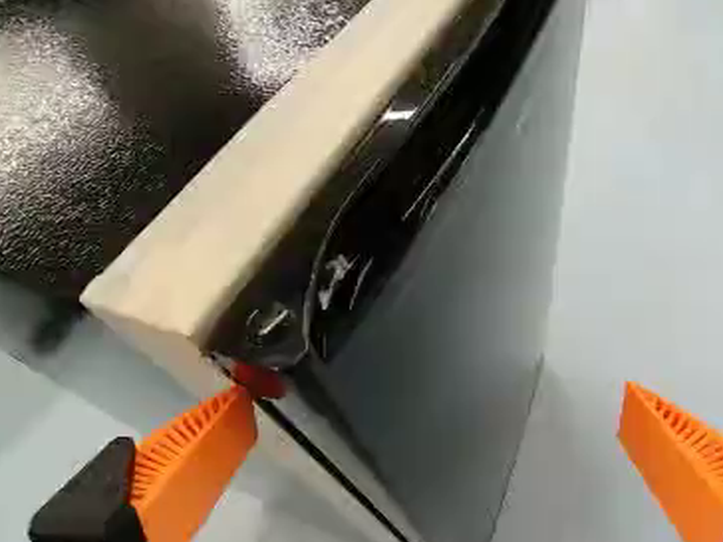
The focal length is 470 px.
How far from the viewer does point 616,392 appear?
2.790 feet

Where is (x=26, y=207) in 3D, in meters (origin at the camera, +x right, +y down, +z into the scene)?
(-0.140, -0.026, 0.227)

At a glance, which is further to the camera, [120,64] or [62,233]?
[120,64]

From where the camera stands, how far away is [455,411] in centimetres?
32.1

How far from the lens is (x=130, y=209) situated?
8.22 inches

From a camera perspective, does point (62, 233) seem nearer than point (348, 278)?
No

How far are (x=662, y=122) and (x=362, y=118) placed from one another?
1.48 metres

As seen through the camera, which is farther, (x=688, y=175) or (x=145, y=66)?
(x=688, y=175)

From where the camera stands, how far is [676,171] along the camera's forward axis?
1180 mm

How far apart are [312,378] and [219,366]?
1.42 inches

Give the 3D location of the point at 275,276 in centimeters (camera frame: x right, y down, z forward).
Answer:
(-2.8, 0.2, 16.4)

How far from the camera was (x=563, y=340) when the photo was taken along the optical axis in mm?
947

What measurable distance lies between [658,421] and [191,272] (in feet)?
0.53

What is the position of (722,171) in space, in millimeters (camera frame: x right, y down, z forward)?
(966, -271, 1144)

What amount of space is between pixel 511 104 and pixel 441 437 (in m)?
0.21

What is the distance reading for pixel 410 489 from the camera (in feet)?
0.89

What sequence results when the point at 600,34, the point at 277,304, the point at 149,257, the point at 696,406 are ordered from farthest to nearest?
the point at 600,34, the point at 696,406, the point at 149,257, the point at 277,304

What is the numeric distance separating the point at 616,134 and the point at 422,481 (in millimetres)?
1372

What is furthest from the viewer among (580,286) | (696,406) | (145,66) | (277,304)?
(580,286)

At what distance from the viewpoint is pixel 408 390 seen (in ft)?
0.73

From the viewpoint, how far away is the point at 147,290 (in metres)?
0.17

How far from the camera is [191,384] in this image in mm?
213

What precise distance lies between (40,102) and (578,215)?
3.723 feet
